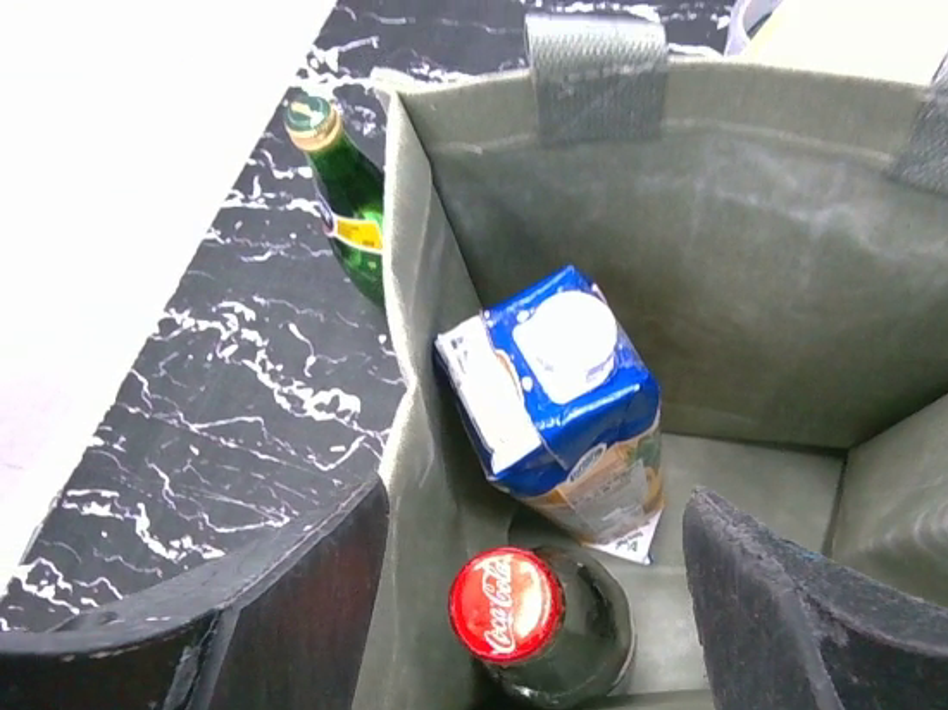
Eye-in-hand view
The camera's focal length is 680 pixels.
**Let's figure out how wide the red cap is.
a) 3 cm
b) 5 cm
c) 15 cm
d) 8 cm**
a

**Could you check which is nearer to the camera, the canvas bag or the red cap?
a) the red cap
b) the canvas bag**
a

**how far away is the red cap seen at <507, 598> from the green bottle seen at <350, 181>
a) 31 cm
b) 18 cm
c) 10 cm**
a

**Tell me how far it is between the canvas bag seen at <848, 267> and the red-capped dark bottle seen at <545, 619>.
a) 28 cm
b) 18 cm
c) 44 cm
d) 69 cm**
b

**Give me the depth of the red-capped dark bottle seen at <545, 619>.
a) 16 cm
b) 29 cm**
a

